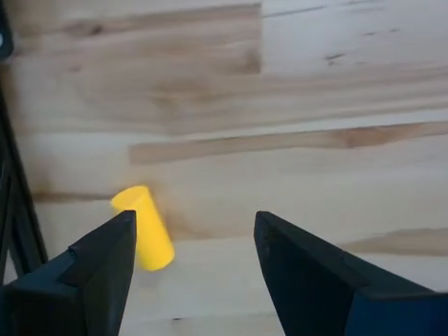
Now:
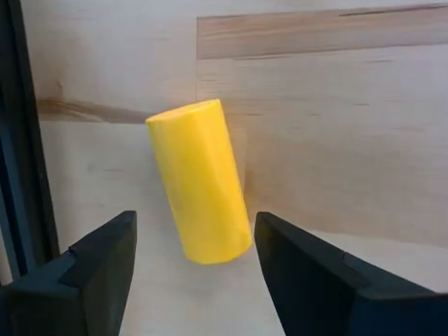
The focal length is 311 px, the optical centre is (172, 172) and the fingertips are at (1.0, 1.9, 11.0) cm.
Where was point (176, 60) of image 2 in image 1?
[118, 166]
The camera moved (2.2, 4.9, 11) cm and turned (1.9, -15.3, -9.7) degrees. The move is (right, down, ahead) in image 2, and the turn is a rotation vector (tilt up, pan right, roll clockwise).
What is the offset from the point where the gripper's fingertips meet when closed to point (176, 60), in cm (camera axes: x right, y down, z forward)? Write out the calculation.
In image 1: (118, 166)
Lens distortion: small
With the camera's turn undone = (118, 166) rotated by (-1.9, 15.3, 9.7) degrees = (202, 174)
Shift in y = 174 − 60 = 114 px
Pixels from centre = 174 − 172 = 2 px
Depth = (focal length × move down − pixels from centre × move ahead) / shift = (311 × 4.9 − 2 × 11) / 114 = (1523.9 − 22) / 114 = 1501.9 / 114 = 13.2 cm
Right of the camera = (x − centre x) × depth / focal length = (176 − 172) × 13.2 / 311 = 0.2 cm
Down from the camera = (y − centre y) × depth / focal length = (60 − 172) × 13.2 / 311 = -4.8 cm
From the fingertips = (right, down, depth) − fingertips = (0.2, -4.8, 13.2) − (1.0, 1.9, 11.0) = (-0.8, -6.7, 2.2) cm
Between the fingers? no
